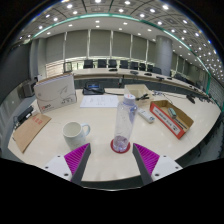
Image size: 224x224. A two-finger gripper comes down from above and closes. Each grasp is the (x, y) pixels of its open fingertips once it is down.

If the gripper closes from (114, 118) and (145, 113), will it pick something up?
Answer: No

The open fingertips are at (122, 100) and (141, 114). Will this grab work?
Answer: Yes

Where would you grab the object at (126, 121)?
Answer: [[113, 102], [141, 113]]

